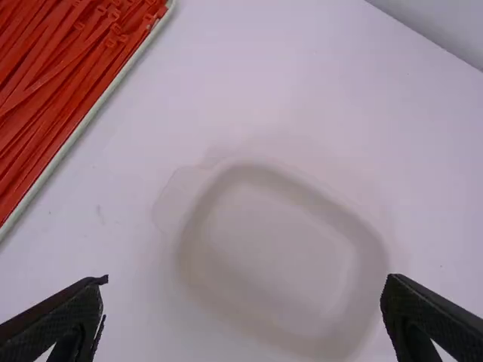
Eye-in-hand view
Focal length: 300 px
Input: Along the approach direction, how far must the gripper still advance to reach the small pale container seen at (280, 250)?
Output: Approx. 0.160 m.
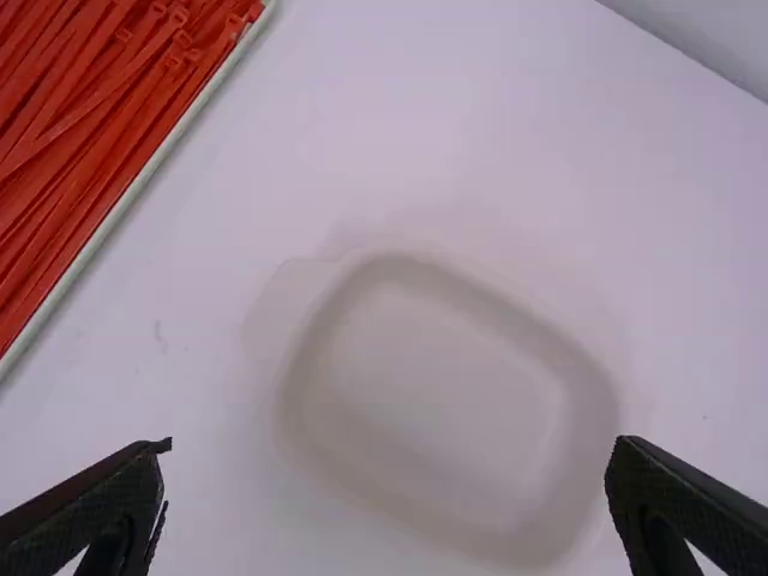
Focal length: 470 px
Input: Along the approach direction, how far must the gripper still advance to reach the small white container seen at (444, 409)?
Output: Approx. 0.156 m.
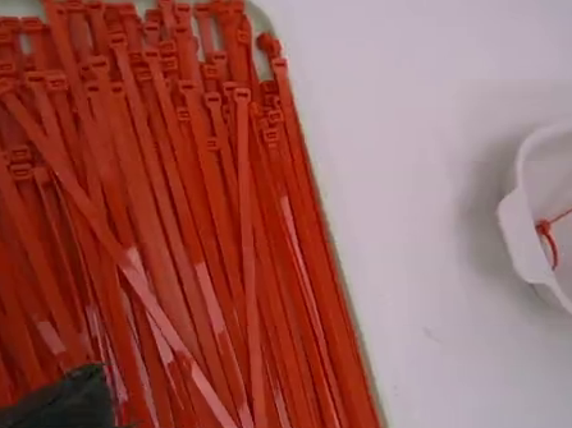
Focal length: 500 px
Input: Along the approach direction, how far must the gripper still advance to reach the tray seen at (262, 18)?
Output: Approx. 0.272 m.
